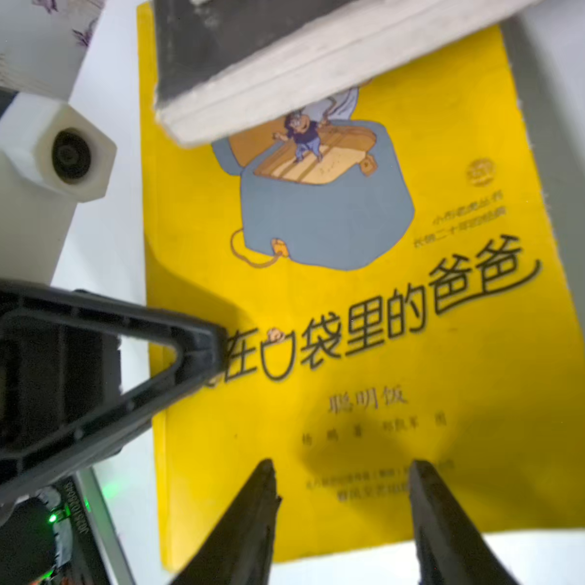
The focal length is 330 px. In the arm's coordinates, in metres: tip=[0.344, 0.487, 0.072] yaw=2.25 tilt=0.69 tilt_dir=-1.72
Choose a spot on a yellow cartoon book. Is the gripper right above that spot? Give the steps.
Yellow cartoon book: at (350, 232)
Where the gripper would land: (345, 471)
Offset right in the image ≈ -0.003 m
Offset up in the image ≈ 0.069 m
Image right, in the arm's axes = (cos(yaw), sin(yaw)) = (cos(2.25), sin(2.25)) = (-0.628, 0.778)
Image up, in the arm's axes = (-sin(yaw), cos(yaw)) = (-0.778, -0.628)
Move = offset right × image right + offset up × image up = -0.003 × (-0.628, 0.778) + 0.069 × (-0.778, -0.628) = (-0.052, -0.046) m
Goal = tip + move = (0.344, 0.487) + (-0.052, -0.046) = (0.292, 0.441) m
Distance to move = √((-0.052)² + (-0.046)²) = 0.069 m
Lined up (within 0.02 m)? 0.069 ≥ 0.02, so no
